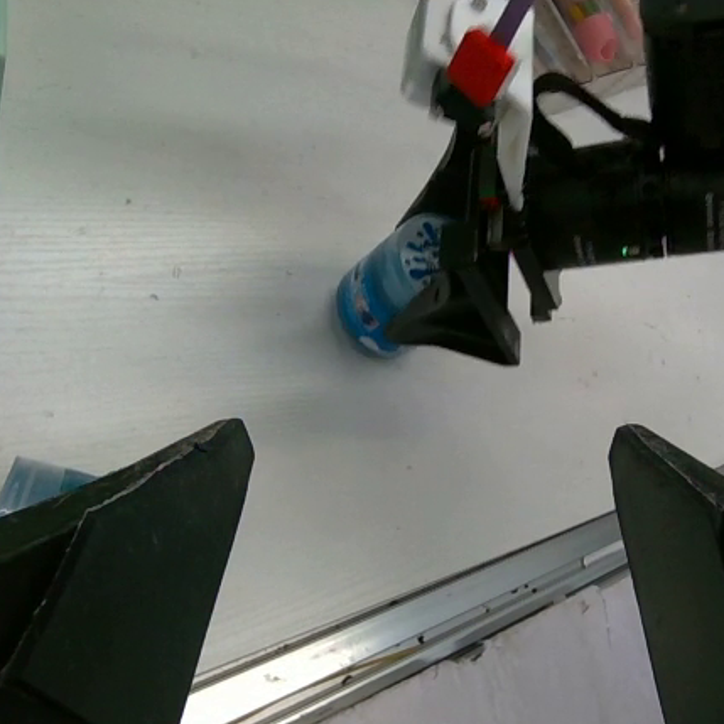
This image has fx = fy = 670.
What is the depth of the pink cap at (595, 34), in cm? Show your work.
Real span ≈ 4.6 cm
Edge pixels: (587, 17), (608, 59)
Span in pixels = √((608 − 587)² + (59 − 17)²) = 47 px
Depth = focal length × real span / span in pixels = 670 × 4.6 / 47 = 65.6 cm
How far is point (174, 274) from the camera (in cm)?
35.9
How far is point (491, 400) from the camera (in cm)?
46.8
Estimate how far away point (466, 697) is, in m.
0.382
